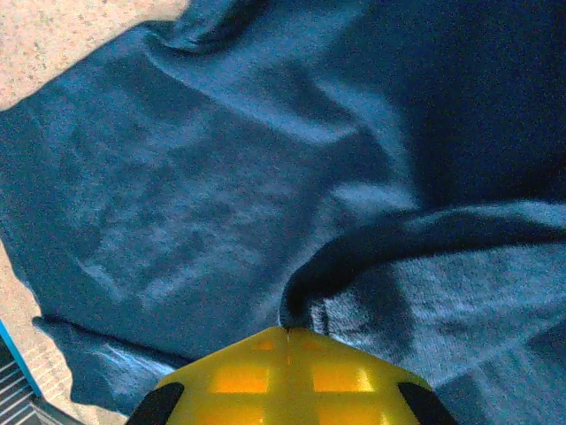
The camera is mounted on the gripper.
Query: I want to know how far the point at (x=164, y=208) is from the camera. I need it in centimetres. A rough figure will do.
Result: 21 cm
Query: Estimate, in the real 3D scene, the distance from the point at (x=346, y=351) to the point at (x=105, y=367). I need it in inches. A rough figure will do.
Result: 14 in
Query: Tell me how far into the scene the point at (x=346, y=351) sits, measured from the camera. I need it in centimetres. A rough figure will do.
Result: 8 cm
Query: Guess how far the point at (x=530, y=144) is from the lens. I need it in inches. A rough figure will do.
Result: 4 in
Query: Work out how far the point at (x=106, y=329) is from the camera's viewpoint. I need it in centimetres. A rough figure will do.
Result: 32 cm
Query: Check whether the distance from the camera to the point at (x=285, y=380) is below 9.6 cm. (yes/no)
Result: yes
